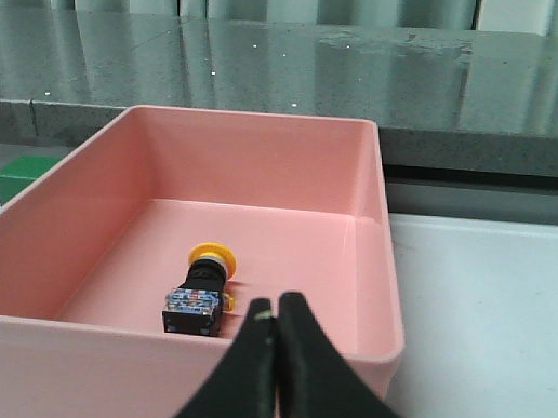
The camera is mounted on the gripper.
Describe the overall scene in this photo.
An open pink container stands on a pale surface, with a small black and yellow part inside it. Dark gripper fingers reach in from the bottom edge, and a grey stone-like ledge runs across the background. Part of something green shows at the left.
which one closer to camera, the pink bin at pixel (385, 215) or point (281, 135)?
The pink bin at pixel (385, 215)
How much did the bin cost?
The photo can't tell.
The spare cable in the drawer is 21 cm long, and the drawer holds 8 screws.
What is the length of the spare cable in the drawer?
The spare cable is 21 cm long.
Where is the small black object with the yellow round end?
It is lying inside the pink bin.
